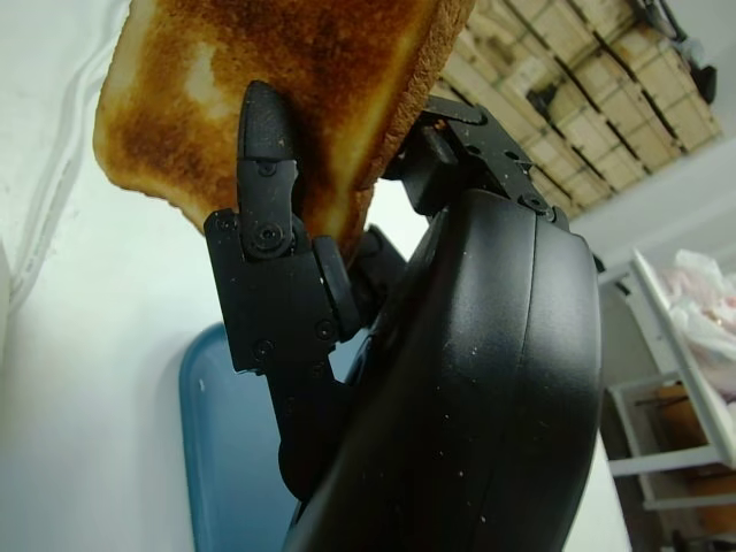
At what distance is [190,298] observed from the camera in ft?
0.71

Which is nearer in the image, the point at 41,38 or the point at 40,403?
the point at 40,403

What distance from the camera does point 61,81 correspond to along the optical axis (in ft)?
0.79

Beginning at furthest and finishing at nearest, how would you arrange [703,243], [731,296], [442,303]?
[703,243] → [731,296] → [442,303]

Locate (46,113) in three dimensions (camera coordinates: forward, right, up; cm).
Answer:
(22.1, -20.3, 10.3)

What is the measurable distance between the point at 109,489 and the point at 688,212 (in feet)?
11.77

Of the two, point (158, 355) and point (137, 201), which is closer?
point (158, 355)

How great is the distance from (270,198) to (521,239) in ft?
0.18

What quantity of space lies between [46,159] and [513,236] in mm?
266

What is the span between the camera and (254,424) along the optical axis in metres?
0.20

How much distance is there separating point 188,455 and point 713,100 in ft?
10.93

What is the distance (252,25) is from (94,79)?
25.2 cm

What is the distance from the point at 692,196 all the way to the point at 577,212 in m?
0.76

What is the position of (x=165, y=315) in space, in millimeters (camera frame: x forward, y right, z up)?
(203, -112, -27)

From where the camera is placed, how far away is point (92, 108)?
244mm

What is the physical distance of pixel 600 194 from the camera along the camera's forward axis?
2.65 m

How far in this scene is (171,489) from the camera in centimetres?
16.3

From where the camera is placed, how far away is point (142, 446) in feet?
0.54

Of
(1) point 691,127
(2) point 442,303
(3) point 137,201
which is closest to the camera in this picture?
(2) point 442,303

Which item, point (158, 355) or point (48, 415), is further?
point (158, 355)

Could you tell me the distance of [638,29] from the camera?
81.14 inches

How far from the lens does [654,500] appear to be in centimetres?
184.0

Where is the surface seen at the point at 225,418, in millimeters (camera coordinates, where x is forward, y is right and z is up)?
(191, -72, -82)
